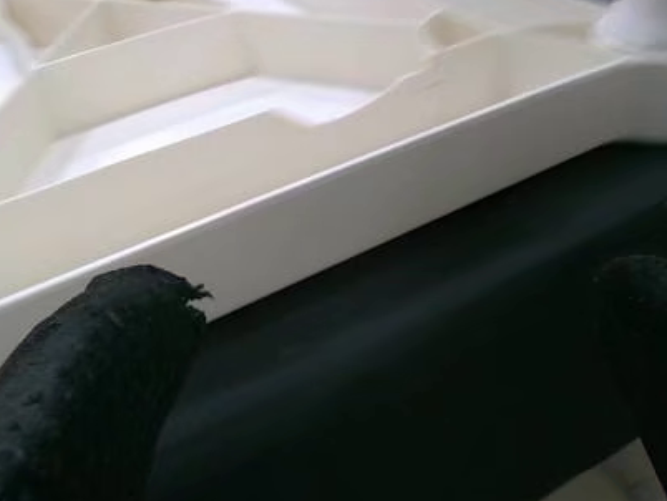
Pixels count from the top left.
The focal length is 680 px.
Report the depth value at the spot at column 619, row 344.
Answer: 3.6 in
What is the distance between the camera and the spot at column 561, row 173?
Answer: 9.3 in
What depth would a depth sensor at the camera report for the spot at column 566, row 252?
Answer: 8.4 in
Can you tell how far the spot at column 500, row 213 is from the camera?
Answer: 8.9 in
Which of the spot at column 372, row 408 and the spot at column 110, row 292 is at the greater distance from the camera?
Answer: the spot at column 372, row 408
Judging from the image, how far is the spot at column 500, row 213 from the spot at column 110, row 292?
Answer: 6.5 in
